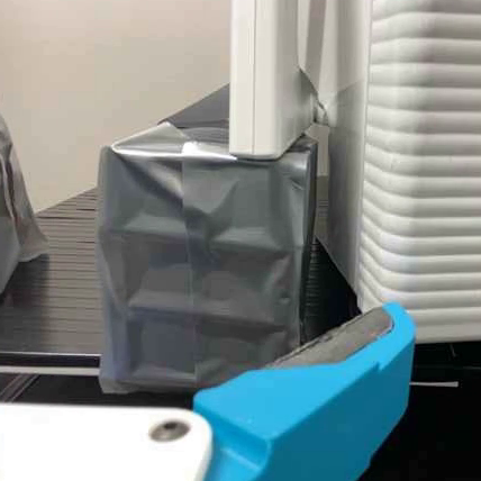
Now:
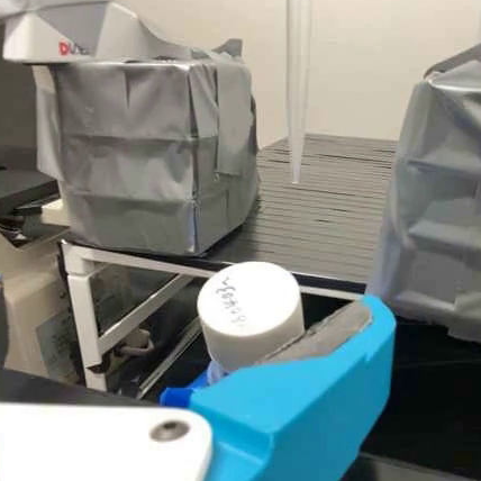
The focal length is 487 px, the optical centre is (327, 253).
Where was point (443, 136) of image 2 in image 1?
[139, 203]
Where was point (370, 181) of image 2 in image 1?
hidden
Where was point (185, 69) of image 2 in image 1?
out of view
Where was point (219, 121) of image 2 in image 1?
out of view
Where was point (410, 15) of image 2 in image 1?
[228, 54]
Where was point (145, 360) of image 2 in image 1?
out of view
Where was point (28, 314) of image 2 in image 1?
out of view
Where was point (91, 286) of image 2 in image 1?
out of view
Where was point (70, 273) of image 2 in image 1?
out of view
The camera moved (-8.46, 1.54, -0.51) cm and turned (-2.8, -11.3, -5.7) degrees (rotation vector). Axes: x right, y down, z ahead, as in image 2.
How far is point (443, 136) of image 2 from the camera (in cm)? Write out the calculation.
Same point in image 1: (139, 203)
Lens distortion: small
Corrected for the turn = (139, 203) rotated by (2.8, 11.3, 5.7) degrees = (248, 169)
Shift in x = 248 - 443 = -195 px
Pixels from centre = 248 - 327 = -79 px
Depth = (focal length * move right - pixels from centre * move ahead) / shift = (487 * (-8.46) - (-79) * (-0.51)) / (-195) = (-4120.02 - 40.29) / (-195) = -4160.31 / (-195) = 21.3 cm
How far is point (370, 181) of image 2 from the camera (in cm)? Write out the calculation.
Same point in image 1: hidden, so can't triangulate
Depth by eye ~ 51.0 cm
